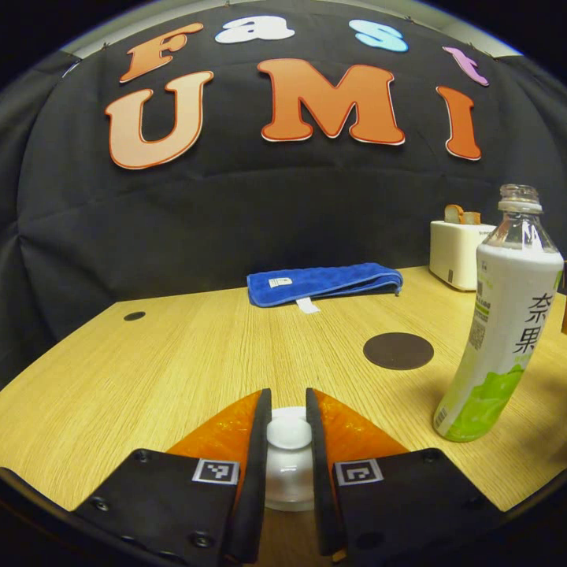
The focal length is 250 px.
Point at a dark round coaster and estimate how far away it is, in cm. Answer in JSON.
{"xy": [398, 351], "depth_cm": 30.8}
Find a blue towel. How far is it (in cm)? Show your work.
Pixel: (279, 286)
Opposite edges: (248, 291), (400, 275)
Apparent size = √((400 - 248)² + (291 - 275)²) = 153 px
True size ≈ 36.1 cm
Depth = focal length × true size / apparent size = 250 × 36.1 / 153 = 59.0 cm
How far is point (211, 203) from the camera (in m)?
0.571
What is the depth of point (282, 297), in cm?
56.3
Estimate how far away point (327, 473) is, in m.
0.067
